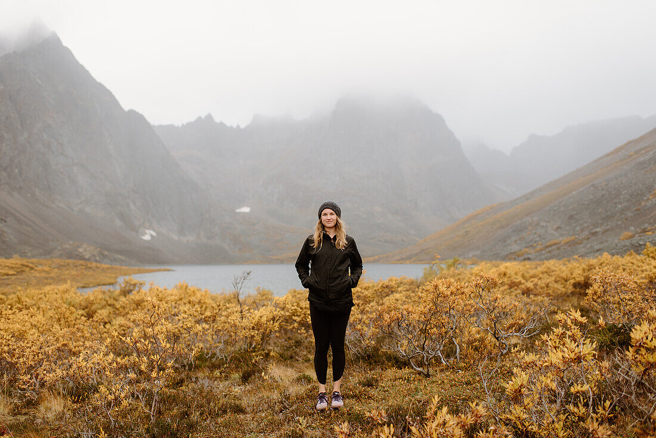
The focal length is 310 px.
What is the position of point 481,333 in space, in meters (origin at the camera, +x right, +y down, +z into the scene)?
(3.10, 2.32, 6.18)

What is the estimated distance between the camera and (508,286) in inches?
539

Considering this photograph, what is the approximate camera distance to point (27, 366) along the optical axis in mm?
5859

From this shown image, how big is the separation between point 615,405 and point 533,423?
122cm

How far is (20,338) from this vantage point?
691 centimetres

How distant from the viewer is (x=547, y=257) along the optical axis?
3931 centimetres

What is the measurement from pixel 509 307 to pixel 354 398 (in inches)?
160

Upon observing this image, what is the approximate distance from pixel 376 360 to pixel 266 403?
278 centimetres

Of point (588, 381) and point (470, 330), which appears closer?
point (588, 381)

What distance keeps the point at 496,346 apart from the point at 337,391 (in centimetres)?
329

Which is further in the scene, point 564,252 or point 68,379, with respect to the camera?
point 564,252

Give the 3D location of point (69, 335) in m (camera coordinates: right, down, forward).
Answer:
(-6.29, 2.84, 7.44)

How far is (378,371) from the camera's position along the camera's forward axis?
6.05 m

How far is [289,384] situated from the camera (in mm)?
5863

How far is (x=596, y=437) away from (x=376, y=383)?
361 cm

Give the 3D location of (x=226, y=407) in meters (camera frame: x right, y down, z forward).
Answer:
(-1.64, 3.05, 4.96)

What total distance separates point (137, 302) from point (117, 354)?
492cm

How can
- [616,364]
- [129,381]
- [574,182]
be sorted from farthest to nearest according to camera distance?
[574,182], [129,381], [616,364]

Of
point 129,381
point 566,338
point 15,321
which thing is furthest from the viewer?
point 15,321

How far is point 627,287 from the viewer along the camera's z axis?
18.5 ft

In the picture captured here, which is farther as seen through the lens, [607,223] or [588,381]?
[607,223]

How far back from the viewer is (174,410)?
467cm

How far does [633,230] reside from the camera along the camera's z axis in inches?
1201
